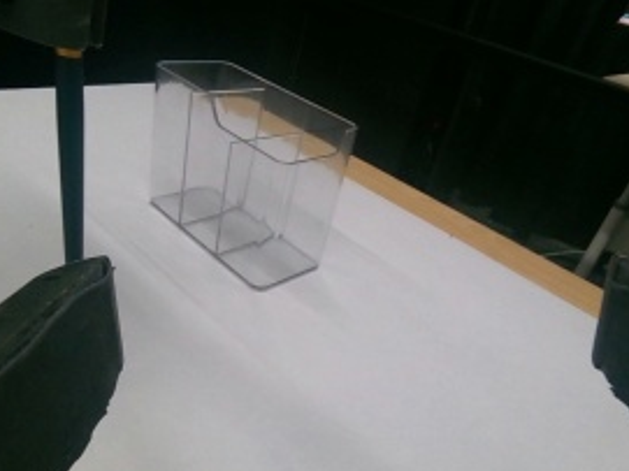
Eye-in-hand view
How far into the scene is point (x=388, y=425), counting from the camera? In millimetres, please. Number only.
242

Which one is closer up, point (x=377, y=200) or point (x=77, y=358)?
point (x=77, y=358)

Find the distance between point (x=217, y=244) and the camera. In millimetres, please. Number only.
320

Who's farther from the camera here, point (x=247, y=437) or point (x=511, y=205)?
point (x=511, y=205)

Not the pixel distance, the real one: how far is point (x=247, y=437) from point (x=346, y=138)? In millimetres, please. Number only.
167

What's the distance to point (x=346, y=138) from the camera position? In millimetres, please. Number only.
289

